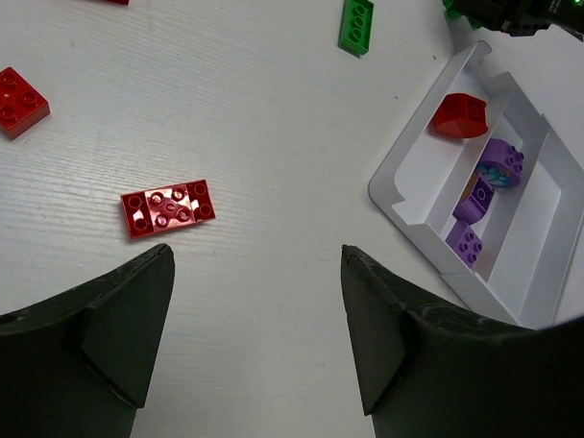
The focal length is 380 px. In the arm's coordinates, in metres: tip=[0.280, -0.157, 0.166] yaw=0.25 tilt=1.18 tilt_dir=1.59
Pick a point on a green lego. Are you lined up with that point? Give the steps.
Green lego: at (354, 38)
Spot straight below the gripper: (164, 275)
Offset right in the image ≈ 0.175 m
Offset up in the image ≈ 0.250 m
Image right, in the arm's axes = (cos(yaw), sin(yaw)) = (cos(0.25), sin(0.25)) = (0.969, 0.247)
Image up, in the arm's axes = (-sin(yaw), cos(yaw)) = (-0.247, 0.969)
Move = offset right × image right + offset up × image up = 0.175 × (0.969, 0.247) + 0.250 × (-0.247, 0.969) = (0.108, 0.285) m
Target = tip + move = (0.280, -0.157) + (0.108, 0.285) = (0.388, 0.128) m
Length of the move = √(0.108² + 0.285²) = 0.305 m
Lined up (within 0.02 m)? 0.305 ≥ 0.02, so no
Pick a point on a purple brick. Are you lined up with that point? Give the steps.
Purple brick: at (463, 240)
Spot straight below the gripper: (164, 275)
Offset right in the image ≈ 0.305 m
Offset up in the image ≈ 0.044 m
Image right, in the arm's axes = (cos(yaw), sin(yaw)) = (cos(0.25), sin(0.25)) = (0.969, 0.247)
Image up, in the arm's axes = (-sin(yaw), cos(yaw)) = (-0.247, 0.969)
Move = offset right × image right + offset up × image up = 0.305 × (0.969, 0.247) + 0.044 × (-0.247, 0.969) = (0.285, 0.118) m
Target = tip + move = (0.280, -0.157) + (0.285, 0.118) = (0.565, -0.039) m
Length of the move = √(0.285² + 0.118²) = 0.308 m
Lined up (within 0.02 m)? 0.308 ≥ 0.02, so no
